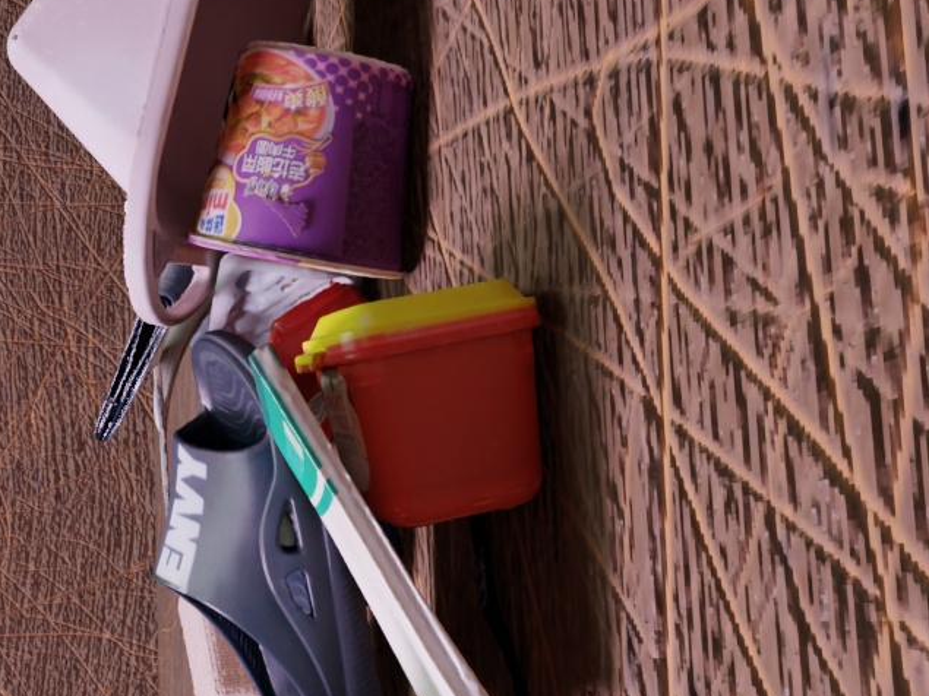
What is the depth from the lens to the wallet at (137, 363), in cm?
81.9
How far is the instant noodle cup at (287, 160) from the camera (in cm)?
64.8
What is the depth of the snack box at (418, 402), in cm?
48.9
